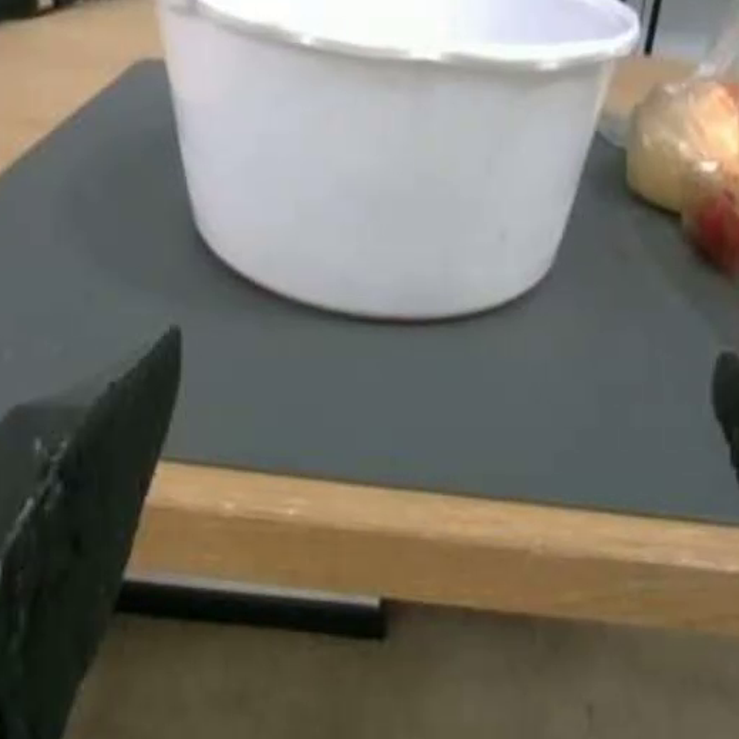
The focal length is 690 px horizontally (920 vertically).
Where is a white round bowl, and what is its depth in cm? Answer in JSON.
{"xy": [385, 128], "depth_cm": 25.3}
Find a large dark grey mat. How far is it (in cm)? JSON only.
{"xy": [66, 298], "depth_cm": 29.5}
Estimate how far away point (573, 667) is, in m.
1.183
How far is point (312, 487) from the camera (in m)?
0.234
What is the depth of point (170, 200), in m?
0.372
